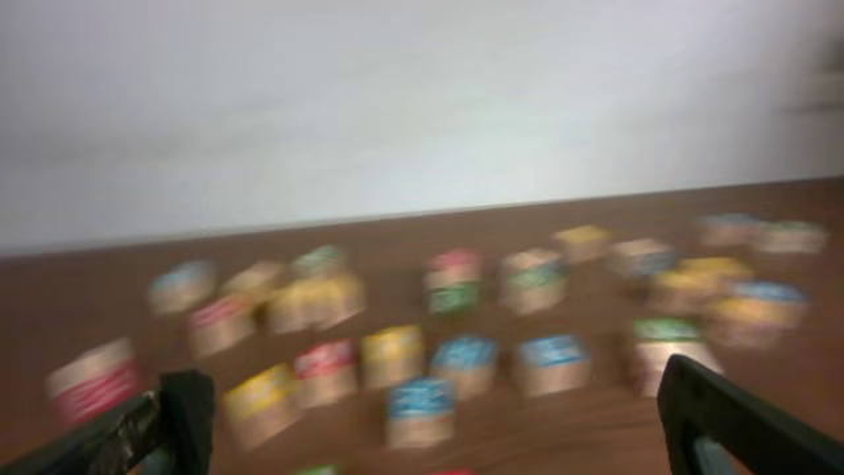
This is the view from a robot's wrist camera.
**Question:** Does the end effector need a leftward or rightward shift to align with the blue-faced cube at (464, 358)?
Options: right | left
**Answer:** right

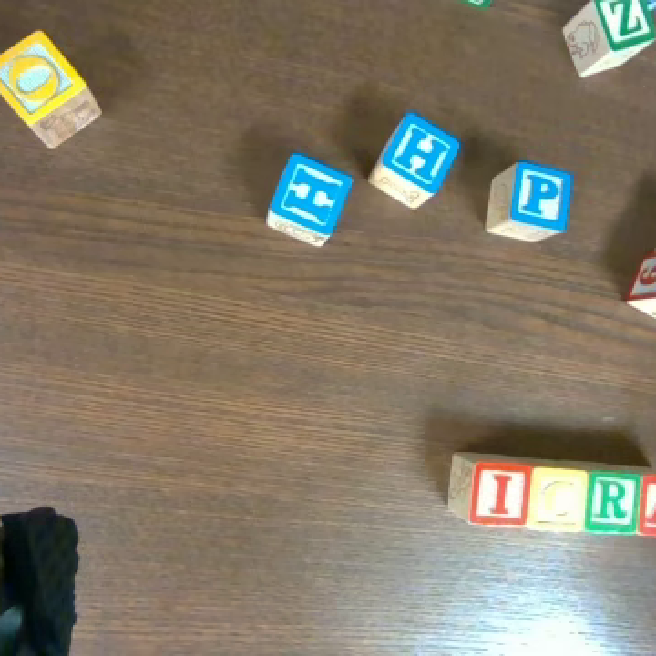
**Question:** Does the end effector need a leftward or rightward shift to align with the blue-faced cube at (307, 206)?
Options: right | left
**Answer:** left

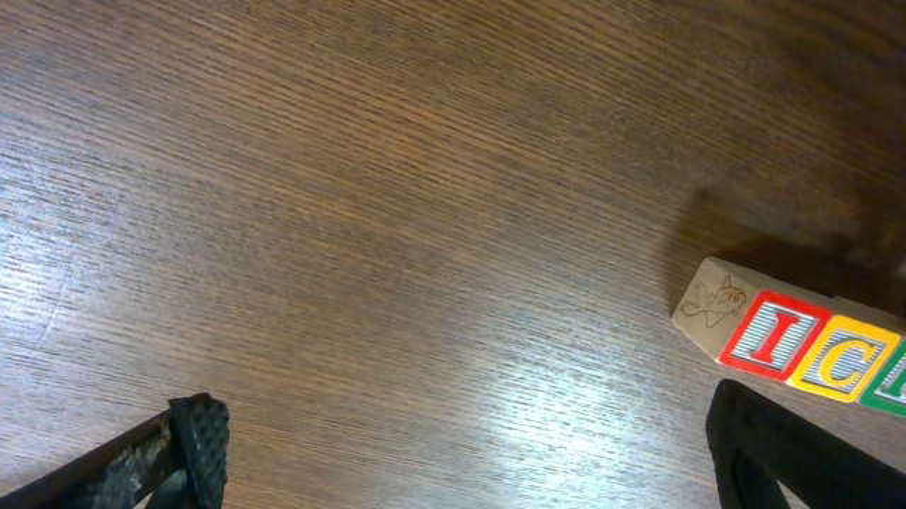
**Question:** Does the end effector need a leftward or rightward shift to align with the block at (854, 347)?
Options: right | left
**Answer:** right

